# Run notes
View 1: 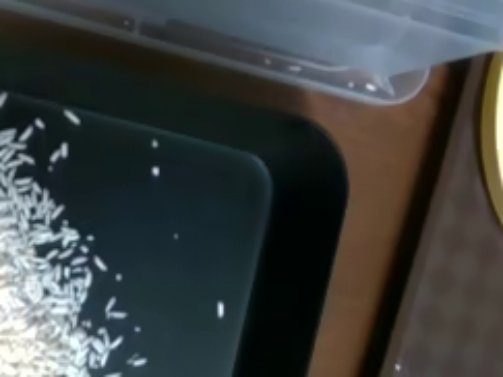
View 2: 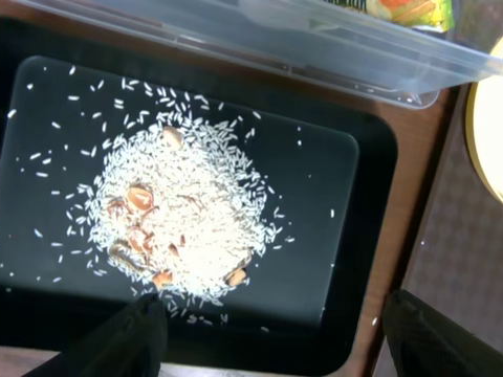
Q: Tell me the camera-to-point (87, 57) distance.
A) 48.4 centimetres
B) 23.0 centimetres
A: B)
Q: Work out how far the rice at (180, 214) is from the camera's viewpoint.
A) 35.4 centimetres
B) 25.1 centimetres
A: B)
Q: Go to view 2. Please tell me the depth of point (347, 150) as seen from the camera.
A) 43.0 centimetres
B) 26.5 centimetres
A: B)
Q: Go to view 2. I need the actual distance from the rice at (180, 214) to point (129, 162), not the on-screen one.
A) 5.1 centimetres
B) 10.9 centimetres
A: A)
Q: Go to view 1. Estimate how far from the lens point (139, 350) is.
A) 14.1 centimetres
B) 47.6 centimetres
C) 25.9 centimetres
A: C)
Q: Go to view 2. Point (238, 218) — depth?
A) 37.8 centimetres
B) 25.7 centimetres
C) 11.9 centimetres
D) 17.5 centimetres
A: B)
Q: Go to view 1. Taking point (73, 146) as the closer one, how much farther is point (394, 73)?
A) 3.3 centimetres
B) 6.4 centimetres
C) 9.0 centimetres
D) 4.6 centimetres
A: D)
